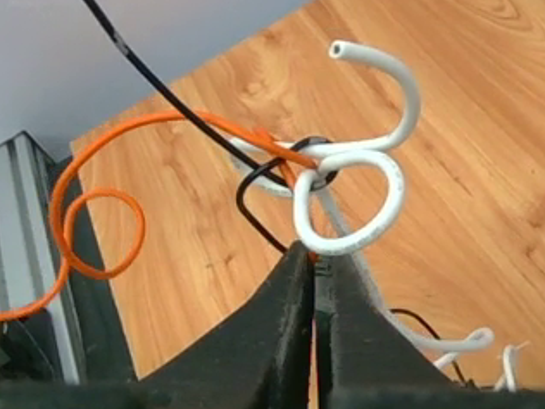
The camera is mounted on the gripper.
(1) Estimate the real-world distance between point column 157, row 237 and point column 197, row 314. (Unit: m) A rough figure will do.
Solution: approx. 0.08 m
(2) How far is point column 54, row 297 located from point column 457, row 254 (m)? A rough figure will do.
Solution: approx. 0.30 m
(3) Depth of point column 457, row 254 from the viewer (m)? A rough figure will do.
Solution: approx. 0.46 m
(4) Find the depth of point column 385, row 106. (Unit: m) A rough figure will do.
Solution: approx. 0.56 m
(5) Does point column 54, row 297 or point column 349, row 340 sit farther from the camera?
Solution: point column 54, row 297
